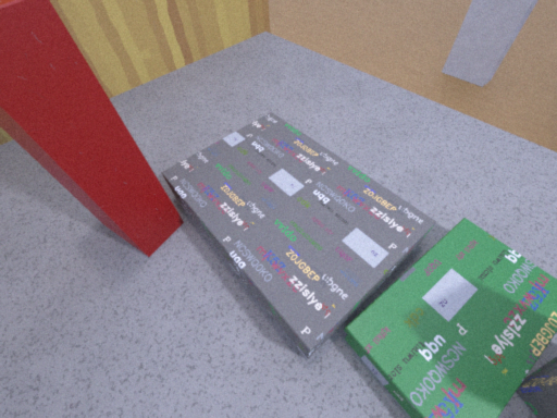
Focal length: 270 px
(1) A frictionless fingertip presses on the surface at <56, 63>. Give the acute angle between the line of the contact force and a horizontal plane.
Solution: About 0°
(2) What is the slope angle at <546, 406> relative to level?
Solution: About 90°
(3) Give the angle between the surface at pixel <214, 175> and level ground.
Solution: About 0°
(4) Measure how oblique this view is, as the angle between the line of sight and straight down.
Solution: About 36°
